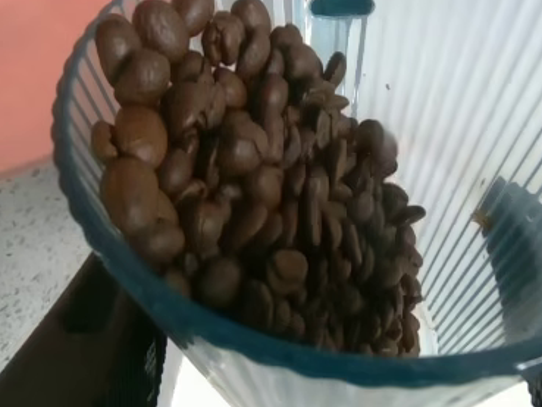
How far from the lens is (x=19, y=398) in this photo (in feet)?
0.226

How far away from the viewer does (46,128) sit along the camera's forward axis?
10.5cm

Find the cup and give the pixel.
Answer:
(535, 134)

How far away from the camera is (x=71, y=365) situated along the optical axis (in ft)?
0.244

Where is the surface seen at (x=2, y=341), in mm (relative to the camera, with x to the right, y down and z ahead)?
(-125, 64, 226)

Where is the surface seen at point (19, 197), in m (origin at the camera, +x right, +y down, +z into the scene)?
(-0.103, -0.002, 0.202)

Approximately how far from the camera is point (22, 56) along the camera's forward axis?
115mm

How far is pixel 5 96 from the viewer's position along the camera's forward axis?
10.8 cm

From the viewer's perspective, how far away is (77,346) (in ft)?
0.253

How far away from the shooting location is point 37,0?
12.2cm

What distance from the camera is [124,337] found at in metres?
0.080
